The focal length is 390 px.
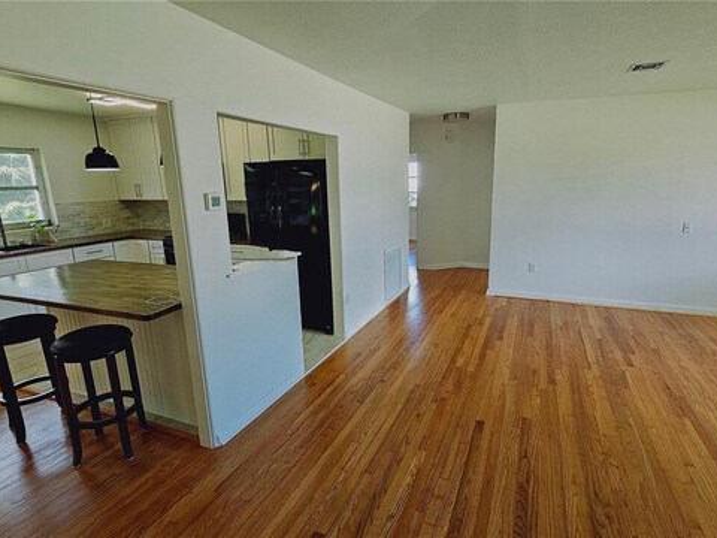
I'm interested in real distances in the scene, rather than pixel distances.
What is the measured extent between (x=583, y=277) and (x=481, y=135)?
292 centimetres

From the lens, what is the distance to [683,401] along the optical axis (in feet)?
8.59

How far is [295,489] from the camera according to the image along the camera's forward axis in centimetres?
206

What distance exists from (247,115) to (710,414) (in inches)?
139

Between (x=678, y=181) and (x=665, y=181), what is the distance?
0.12 m

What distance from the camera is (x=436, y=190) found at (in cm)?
674

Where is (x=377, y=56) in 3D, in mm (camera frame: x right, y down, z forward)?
(133, -1453, 2684)

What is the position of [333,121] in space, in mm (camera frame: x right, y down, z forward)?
(-203, -1260, 3387)

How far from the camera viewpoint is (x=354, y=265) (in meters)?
3.96

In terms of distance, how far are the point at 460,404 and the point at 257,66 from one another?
260 centimetres

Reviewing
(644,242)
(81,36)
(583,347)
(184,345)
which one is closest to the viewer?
(81,36)

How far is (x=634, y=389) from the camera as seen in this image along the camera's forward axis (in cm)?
280

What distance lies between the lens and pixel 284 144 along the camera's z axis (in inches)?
157

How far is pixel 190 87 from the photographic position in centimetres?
207

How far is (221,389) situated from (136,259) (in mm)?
3671

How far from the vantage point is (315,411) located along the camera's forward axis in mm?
2733

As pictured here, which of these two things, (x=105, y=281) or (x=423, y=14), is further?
(x=105, y=281)

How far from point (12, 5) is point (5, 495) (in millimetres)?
2256

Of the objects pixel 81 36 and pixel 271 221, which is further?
pixel 271 221

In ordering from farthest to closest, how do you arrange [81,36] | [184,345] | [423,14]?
[184,345]
[423,14]
[81,36]

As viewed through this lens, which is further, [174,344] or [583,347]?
[583,347]

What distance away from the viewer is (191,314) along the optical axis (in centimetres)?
222

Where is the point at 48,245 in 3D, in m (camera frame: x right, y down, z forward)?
(-3.36, -0.25, 4.48)
